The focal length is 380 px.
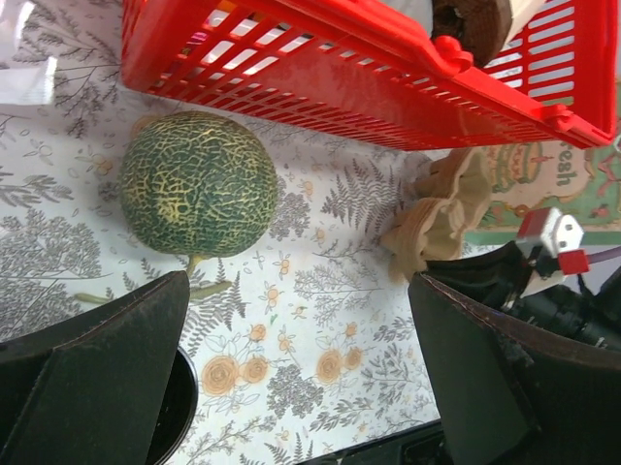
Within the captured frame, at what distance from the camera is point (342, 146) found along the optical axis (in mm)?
480

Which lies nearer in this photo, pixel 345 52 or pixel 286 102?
pixel 345 52

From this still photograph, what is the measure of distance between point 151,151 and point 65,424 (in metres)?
0.205

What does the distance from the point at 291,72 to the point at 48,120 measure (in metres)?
0.196

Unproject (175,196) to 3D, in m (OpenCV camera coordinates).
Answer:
(-0.082, -0.026, 0.245)

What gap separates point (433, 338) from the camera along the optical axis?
12.4cm

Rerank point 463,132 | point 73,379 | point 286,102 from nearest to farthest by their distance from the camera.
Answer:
point 73,379 → point 286,102 → point 463,132

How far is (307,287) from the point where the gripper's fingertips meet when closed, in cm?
30.1

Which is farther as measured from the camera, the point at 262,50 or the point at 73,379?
the point at 262,50

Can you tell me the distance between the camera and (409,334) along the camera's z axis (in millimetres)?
565

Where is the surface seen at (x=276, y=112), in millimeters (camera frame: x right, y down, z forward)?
(-25, -116, 357)

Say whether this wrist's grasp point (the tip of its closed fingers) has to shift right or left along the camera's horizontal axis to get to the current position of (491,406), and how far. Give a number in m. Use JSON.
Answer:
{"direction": "right", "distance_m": 0.045}

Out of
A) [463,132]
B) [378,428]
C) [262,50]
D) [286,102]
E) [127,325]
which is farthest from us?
[378,428]

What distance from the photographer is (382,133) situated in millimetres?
421

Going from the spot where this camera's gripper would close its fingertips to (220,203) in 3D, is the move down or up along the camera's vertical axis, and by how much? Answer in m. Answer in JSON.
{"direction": "up", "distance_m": 0.039}

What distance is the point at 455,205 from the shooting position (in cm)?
50.1

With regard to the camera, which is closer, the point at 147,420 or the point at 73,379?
the point at 73,379

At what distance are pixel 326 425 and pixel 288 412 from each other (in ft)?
0.216

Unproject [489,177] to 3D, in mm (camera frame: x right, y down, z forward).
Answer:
(270, -85, 548)

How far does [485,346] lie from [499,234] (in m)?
0.509

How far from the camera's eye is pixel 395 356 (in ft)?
1.786

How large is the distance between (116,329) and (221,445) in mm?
346

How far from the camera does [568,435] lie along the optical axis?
63 millimetres

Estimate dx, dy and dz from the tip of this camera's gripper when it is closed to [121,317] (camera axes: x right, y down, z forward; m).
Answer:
(-0.045, 0.003, -0.053)

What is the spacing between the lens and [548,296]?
35.8 cm

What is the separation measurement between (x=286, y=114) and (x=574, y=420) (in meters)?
0.342

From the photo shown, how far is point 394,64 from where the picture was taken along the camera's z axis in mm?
199
